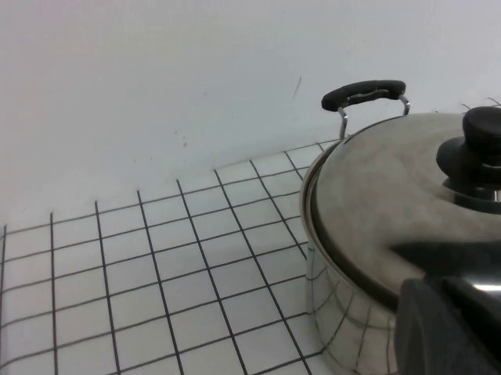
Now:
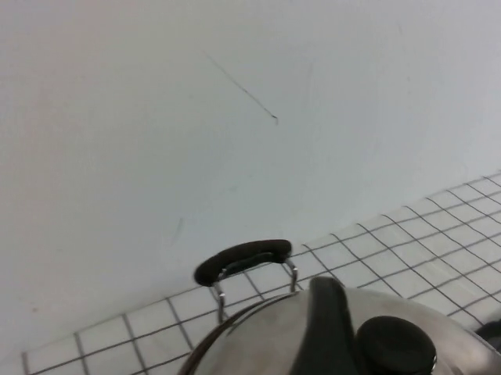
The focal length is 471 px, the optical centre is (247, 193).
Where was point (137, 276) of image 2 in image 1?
[263, 127]
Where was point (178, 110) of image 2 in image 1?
out of view
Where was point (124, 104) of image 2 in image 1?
out of view
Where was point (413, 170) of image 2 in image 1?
out of view
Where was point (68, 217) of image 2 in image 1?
[215, 66]
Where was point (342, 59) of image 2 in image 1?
out of view
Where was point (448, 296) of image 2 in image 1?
out of view
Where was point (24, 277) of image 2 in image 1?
[181, 115]
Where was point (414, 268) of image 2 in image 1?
out of view
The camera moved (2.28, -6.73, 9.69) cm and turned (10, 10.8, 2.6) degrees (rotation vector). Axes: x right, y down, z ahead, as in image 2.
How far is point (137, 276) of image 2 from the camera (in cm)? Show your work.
In image 1: (263, 127)
Lens distortion: small
Corrected for the turn = (263, 127) rotated by (-10, -10.8, -2.6) degrees = (173, 211)
Shift in y = 211 - 276 = -65 px
Pixels from centre = 211 - 193 = 18 px
Depth = (focal length * move down - pixels from centre * move ahead) / shift = (471 * (-6.73) - 18 * 9.69) / (-65) = (-3169.83 - 174.42) / (-65) = -3344.25 / (-65) = 51.5 cm
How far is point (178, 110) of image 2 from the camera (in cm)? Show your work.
In image 1: out of view, so can't triangulate
Depth: about 43.9 cm
